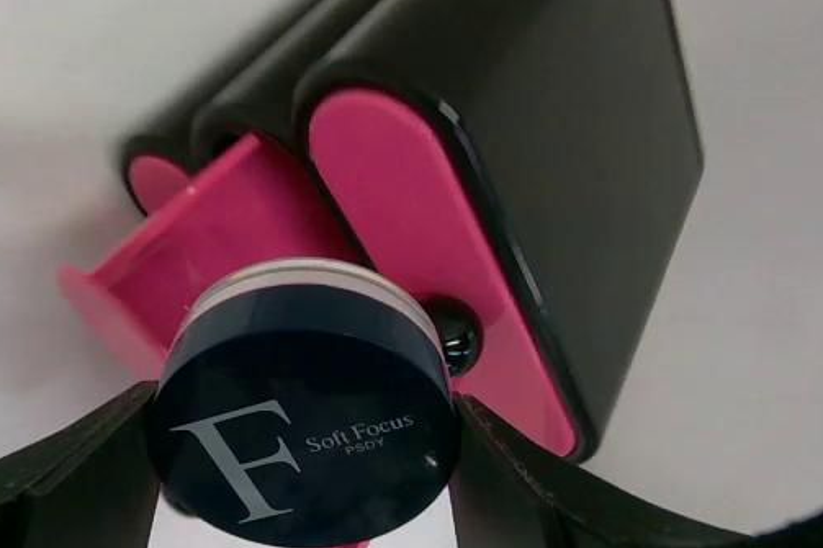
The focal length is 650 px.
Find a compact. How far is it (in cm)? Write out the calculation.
Pixel: (303, 422)
Endpoints: (152, 403), (450, 403)
Apparent size = 450 − 152 = 298 px
Physical size ≈ 5.8 cm
Depth = focal length × physical size ÷ apparent size = 650 × 5.8 ÷ 298 = 12.7 cm
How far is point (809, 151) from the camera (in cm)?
47.6
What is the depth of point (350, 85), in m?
0.186
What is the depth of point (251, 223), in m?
0.244
